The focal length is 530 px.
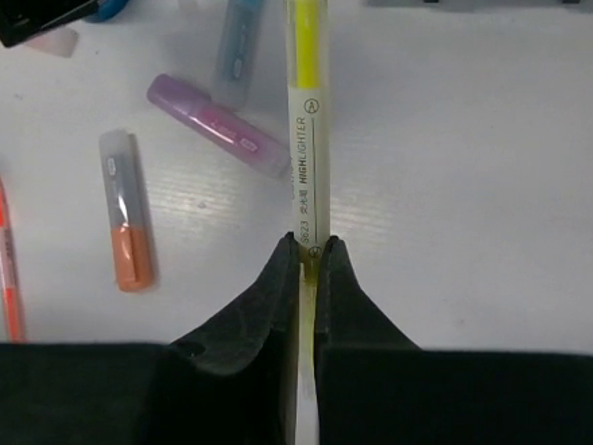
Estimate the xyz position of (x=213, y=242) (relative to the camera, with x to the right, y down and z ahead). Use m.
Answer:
(-0.057, 0.013, 0.375)

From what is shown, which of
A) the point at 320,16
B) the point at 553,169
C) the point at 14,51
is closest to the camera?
the point at 320,16

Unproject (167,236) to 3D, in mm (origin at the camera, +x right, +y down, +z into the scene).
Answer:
(-91, 10, 386)

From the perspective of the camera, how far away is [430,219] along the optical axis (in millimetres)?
334

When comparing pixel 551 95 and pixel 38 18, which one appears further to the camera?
pixel 551 95

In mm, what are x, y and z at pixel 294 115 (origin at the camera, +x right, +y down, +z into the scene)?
(0, -25, 122)

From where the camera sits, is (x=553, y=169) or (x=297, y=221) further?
(x=553, y=169)

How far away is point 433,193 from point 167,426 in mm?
313

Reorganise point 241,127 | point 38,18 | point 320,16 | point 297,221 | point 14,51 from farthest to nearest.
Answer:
point 14,51 → point 241,127 → point 38,18 → point 297,221 → point 320,16

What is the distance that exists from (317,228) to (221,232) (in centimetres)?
24.6

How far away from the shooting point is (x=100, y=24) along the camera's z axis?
16.55 inches

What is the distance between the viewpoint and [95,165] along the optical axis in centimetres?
40.9

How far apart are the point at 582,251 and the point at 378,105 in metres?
0.158

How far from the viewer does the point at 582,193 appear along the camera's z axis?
30.9 cm

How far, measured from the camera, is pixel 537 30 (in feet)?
1.066

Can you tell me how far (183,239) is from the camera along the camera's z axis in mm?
382

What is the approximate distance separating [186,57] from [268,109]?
81 millimetres

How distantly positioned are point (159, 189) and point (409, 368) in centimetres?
37.5

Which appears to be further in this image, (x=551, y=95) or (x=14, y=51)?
(x=14, y=51)

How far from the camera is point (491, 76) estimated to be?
33.1 centimetres

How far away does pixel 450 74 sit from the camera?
1.110 ft

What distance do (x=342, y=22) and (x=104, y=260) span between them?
9.60 inches

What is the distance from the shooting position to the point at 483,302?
32.1 cm
